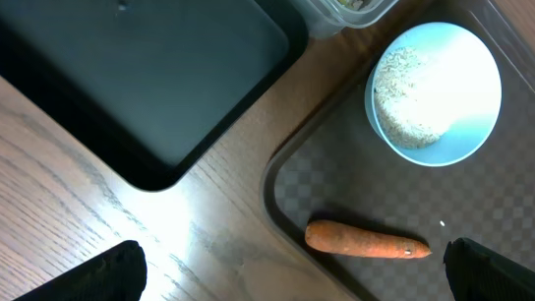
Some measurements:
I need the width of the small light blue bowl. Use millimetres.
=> 118 millimetres
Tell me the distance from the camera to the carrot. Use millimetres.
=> 290 millimetres
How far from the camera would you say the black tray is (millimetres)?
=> 266 millimetres
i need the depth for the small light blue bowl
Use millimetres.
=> 303 millimetres
